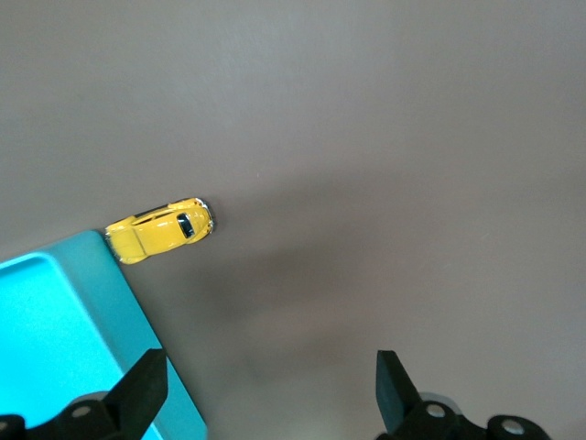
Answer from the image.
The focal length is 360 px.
Input: Sorting the image centre and the teal tray located at (76, 329) by x descending, which comes first, the object or the centre?
Output: The centre.
Input: For a narrow frame that holds only half the photo, right or left, which half should go in so the yellow beetle car is included?
Output: Left.
Input: In which direction, left or right, would the yellow beetle car travel across the frame if it were brought toward the middle?
Output: Right.
